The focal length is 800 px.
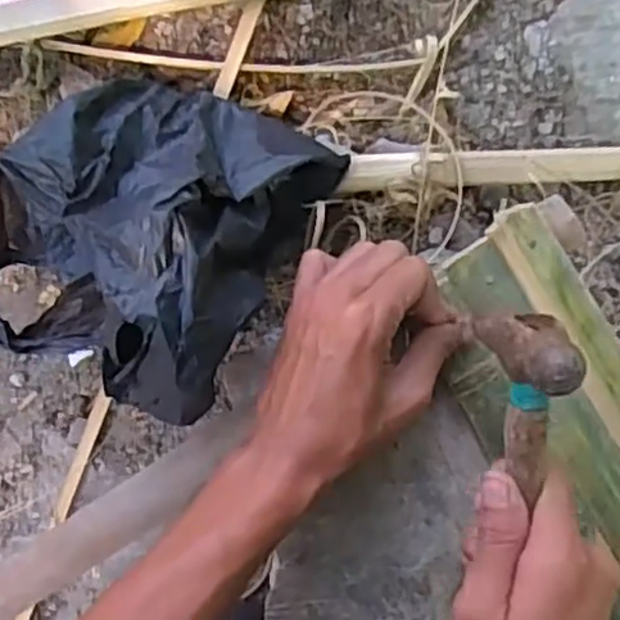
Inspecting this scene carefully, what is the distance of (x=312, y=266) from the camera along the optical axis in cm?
46.7

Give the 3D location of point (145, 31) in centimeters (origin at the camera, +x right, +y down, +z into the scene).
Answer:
(-10.9, -18.4, 53.9)

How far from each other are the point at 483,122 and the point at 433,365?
0.652 ft

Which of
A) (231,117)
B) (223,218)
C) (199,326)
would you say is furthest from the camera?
(231,117)

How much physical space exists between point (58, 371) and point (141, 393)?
131 mm

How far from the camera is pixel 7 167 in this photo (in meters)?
0.472

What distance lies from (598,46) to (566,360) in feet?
0.999

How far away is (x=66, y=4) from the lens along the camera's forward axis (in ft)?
1.639

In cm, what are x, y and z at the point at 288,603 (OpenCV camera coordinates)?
(-1.4, 18.5, 49.6)

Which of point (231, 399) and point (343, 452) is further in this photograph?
point (231, 399)

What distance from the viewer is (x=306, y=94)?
22.12 inches

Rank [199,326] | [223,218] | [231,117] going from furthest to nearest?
[231,117], [223,218], [199,326]

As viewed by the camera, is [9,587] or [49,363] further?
[49,363]

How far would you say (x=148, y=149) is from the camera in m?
0.496

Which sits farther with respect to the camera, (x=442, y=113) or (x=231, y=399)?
(x=442, y=113)

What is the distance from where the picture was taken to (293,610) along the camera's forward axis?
1.628 ft

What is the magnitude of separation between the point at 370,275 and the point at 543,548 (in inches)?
6.24

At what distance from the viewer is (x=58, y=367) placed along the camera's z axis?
21.29 inches

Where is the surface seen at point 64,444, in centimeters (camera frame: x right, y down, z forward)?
(-16.9, 9.3, 53.6)

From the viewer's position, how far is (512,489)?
14.77 inches

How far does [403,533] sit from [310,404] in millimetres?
131

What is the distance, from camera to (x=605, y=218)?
0.561 meters

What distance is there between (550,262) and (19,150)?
31.6 cm
